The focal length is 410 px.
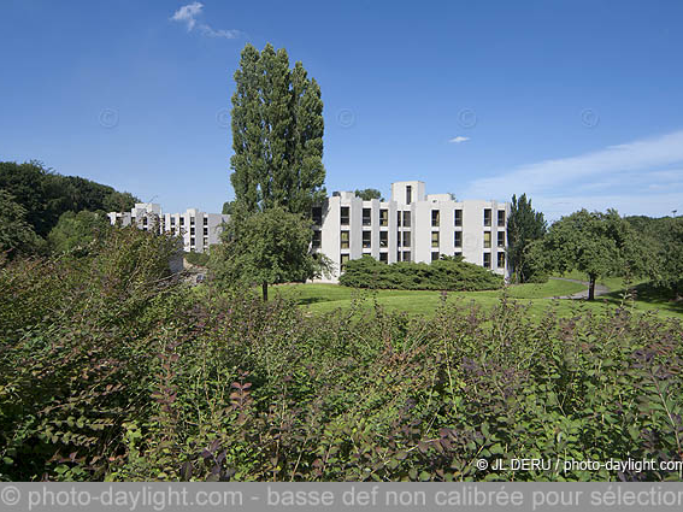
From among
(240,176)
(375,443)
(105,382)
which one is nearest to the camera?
(375,443)

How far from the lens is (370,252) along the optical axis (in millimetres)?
37975

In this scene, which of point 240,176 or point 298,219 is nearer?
point 298,219

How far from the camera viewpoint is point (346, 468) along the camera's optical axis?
296 centimetres

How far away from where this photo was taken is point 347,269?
1388 inches

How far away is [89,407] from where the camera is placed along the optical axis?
12.1 feet

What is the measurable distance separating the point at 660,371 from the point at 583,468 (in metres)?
1.07

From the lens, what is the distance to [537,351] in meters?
4.78

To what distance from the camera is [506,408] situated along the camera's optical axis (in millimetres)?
2782

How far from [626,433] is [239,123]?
33291 mm

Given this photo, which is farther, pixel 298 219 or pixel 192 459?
pixel 298 219

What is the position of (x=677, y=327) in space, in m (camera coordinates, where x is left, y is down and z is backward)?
(-4.35, 0.92, -5.32)

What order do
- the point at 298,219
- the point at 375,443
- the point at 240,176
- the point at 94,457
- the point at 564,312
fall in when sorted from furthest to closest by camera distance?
the point at 240,176 > the point at 298,219 > the point at 564,312 > the point at 94,457 > the point at 375,443

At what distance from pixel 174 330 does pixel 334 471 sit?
2796 millimetres

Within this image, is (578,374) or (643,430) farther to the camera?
(578,374)

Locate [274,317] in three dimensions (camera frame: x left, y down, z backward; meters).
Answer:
(1.02, 0.93, -6.30)

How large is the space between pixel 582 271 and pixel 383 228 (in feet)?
60.4

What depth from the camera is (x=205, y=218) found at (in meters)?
64.8

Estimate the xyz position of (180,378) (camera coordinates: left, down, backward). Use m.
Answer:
(1.53, 1.16, -3.95)

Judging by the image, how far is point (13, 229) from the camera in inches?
900

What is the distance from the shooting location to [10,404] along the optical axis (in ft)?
10.8

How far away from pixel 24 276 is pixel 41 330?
1.39 m

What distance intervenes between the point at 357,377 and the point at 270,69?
32.6 meters
